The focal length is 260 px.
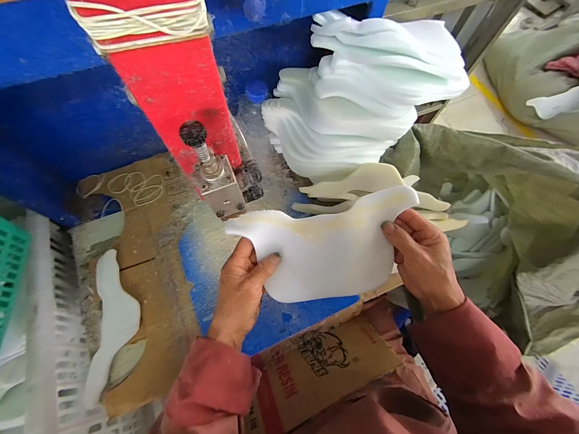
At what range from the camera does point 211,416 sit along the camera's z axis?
28.3cm

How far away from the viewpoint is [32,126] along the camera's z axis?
513 millimetres

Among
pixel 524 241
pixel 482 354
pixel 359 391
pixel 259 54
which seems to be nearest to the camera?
pixel 482 354

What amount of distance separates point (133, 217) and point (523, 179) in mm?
1023

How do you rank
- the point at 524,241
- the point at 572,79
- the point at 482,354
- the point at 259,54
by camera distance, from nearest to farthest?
the point at 482,354, the point at 259,54, the point at 524,241, the point at 572,79

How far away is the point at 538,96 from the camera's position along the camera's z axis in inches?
56.05

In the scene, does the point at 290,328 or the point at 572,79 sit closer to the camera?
the point at 290,328

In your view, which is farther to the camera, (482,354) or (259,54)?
(259,54)

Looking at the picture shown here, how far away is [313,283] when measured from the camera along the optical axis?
0.36m

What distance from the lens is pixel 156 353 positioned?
45.9 centimetres

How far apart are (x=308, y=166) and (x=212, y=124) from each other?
273mm

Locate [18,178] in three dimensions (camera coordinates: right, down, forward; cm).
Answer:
(-50.4, -7.2, 47.8)

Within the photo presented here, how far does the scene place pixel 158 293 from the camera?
1.640ft

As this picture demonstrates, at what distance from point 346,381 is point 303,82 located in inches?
21.00

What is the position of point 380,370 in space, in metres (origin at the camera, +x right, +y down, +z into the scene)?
(0.167, 0.281, 0.471)

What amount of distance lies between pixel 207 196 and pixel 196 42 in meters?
0.12

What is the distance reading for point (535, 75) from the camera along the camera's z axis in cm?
145.5

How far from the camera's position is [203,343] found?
313mm

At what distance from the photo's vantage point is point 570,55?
1.39m

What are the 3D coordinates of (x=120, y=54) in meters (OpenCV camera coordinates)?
(-0.095, -0.091, 0.144)

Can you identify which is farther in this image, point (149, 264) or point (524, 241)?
point (524, 241)

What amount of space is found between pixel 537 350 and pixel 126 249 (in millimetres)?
1011

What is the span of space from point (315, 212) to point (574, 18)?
239.1 centimetres
